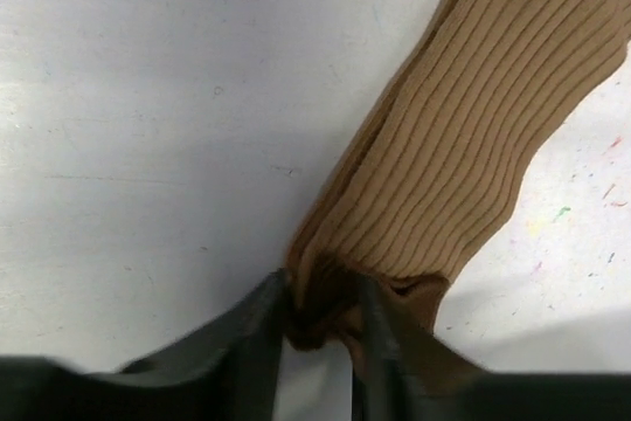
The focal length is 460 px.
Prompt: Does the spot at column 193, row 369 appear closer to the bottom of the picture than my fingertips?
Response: Yes.

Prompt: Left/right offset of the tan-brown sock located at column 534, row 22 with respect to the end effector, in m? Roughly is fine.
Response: About 0.07 m right.

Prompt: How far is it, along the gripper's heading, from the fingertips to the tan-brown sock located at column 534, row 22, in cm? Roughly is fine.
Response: Still 7 cm.

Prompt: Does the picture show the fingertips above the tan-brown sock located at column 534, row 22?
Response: No.

